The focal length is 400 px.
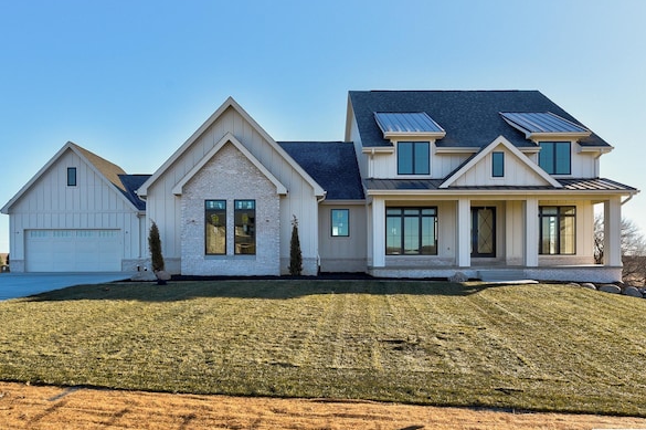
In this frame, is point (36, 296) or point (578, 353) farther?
point (36, 296)

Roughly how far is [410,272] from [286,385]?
39.2ft

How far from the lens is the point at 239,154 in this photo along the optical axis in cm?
1620

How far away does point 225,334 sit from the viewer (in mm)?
7184

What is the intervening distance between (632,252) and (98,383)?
42.1 m

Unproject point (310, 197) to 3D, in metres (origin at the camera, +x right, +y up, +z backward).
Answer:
(-0.52, 0.75, -16.73)

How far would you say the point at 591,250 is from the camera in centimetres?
1884

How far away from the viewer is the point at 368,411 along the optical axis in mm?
4307

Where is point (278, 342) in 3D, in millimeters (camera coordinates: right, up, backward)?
(-754, -2161, -6744)

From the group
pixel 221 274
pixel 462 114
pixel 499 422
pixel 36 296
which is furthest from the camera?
pixel 462 114

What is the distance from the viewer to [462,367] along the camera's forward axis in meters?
5.67

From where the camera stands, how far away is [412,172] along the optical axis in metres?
18.3

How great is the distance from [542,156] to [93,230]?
22.7m

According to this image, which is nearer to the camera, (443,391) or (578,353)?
(443,391)

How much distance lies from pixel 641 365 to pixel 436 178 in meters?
13.0

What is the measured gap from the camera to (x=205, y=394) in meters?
4.69

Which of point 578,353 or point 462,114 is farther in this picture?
point 462,114

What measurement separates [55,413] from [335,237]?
1469cm

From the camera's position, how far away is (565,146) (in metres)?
18.7

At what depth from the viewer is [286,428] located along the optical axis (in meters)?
3.94

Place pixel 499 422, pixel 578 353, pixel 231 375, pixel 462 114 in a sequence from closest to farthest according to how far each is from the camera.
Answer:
pixel 499 422 → pixel 231 375 → pixel 578 353 → pixel 462 114

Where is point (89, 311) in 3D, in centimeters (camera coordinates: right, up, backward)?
(-546, -225, -922)

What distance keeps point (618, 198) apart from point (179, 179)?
61.0 ft
